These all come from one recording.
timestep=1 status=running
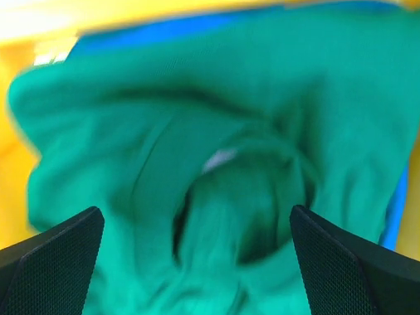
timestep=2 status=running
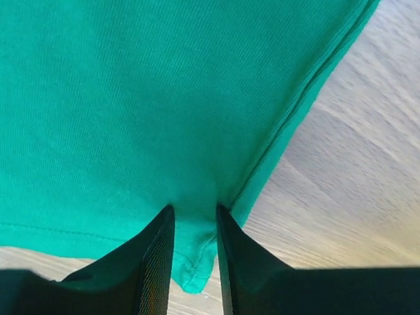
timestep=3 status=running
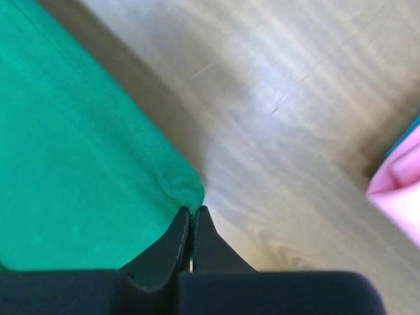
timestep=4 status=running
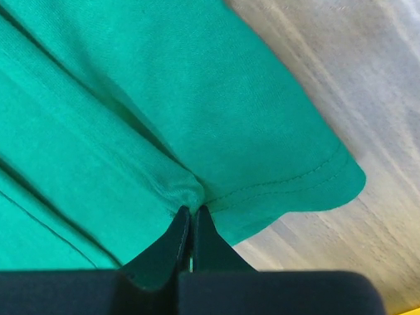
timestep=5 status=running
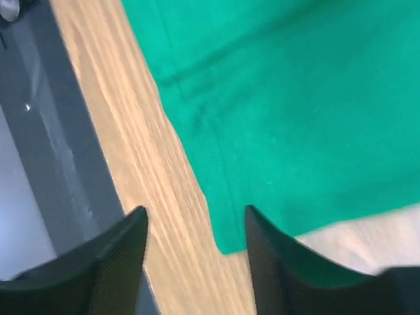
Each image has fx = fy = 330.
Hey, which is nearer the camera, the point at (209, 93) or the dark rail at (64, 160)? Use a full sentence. For the point at (209, 93) versus the dark rail at (64, 160), closer to the camera is the point at (209, 93).
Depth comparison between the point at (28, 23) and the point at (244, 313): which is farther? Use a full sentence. Checking the point at (28, 23) against the point at (244, 313), the farther from the camera turns out to be the point at (28, 23).
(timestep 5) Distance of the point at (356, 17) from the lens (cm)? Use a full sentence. The point at (356, 17) sits 19.3 centimeters from the camera.
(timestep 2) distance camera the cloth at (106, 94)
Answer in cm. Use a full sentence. The z-distance from the camera to the cloth at (106, 94) is 10.5 centimeters.
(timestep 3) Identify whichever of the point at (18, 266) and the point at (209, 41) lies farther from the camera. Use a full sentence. Of the point at (18, 266) and the point at (209, 41), the one with the larger depth is the point at (18, 266).
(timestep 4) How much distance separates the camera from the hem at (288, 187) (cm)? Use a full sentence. The photo places the hem at (288, 187) at a depth of 14.7 centimeters.
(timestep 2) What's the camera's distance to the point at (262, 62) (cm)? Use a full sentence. The point at (262, 62) has a depth from the camera of 9.6 centimeters.
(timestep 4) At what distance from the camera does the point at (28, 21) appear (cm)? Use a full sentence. Measured from the camera, the point at (28, 21) is 13.0 centimeters away.
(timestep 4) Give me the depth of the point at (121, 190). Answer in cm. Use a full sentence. Relative to the camera, the point at (121, 190) sits at a depth of 16.8 centimeters.
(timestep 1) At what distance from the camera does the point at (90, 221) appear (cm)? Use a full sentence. Along the camera's viewing axis, the point at (90, 221) is 13.4 centimeters out.
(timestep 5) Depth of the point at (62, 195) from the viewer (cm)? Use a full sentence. The estimated depth of the point at (62, 195) from the camera is 34.0 centimeters.
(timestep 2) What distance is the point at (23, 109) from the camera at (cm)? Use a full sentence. By my estimate, the point at (23, 109) is 11.0 centimeters from the camera.
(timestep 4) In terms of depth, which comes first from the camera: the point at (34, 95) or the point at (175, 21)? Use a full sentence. Comparing the point at (34, 95) and the point at (175, 21), the smaller distance from the camera belongs to the point at (175, 21).
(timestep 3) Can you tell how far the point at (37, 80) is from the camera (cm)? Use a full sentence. Seen from the camera, the point at (37, 80) lies at a depth of 20.3 centimeters.
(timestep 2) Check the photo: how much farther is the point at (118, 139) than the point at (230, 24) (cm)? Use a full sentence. From the camera, the point at (118, 139) is more distant than the point at (230, 24) by 3.1 centimeters.
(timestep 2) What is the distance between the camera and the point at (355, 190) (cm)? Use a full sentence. The scene depth at the point at (355, 190) is 13.4 centimeters.
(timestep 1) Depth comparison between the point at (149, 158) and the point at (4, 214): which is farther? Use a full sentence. Between the point at (149, 158) and the point at (4, 214), the object deeper in the scene is the point at (4, 214).
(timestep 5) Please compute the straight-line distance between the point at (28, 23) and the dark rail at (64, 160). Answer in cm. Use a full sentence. The direct distance between the point at (28, 23) and the dark rail at (64, 160) works out to 13.7 centimeters.
